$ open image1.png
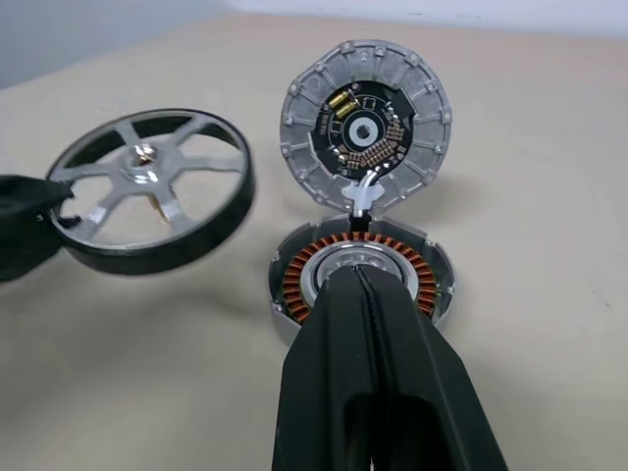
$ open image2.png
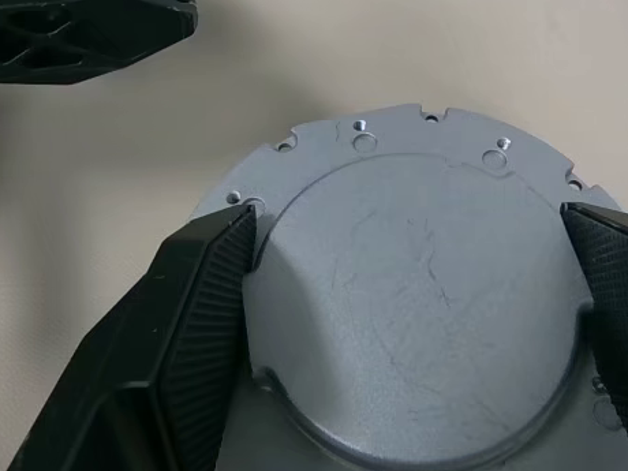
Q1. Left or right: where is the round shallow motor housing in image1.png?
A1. left

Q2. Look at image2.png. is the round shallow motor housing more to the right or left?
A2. right

